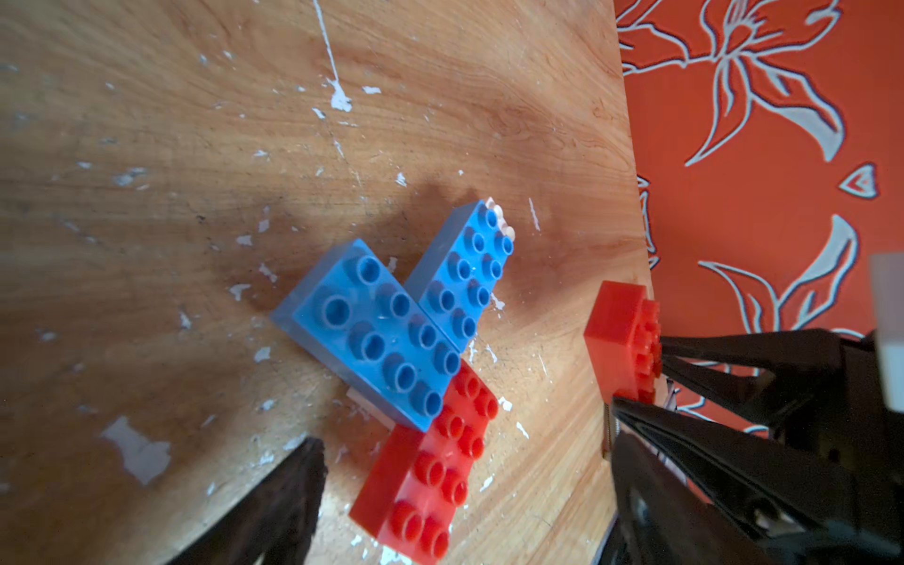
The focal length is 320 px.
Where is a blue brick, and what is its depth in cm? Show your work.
Location: (450, 283)
Edges: (428, 249), (491, 291)
Apparent size = sqrt((491 - 428)^2 + (291 - 249)^2) = 76 px
True size ≈ 3.3 cm
Distance = focal length * true size / apparent size = 320 * 3.3 / 76 = 13.9 cm
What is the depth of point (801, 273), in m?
0.461
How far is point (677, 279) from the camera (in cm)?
56.3
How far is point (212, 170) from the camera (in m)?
0.108
